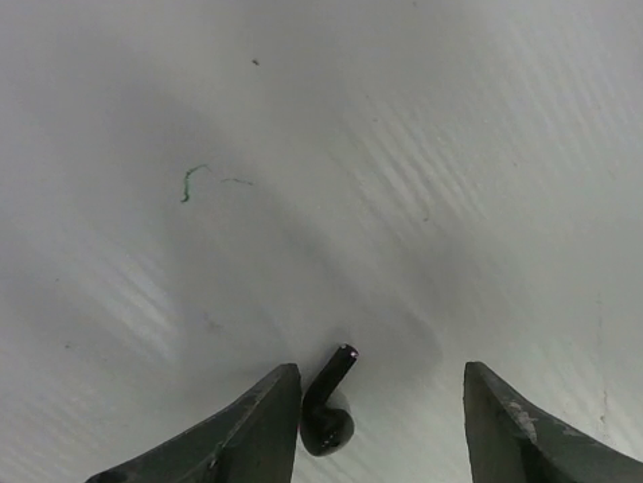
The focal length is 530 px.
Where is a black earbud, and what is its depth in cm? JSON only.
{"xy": [327, 427], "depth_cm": 15.2}
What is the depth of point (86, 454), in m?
0.14
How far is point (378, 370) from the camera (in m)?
0.15
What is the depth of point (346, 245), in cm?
14.3
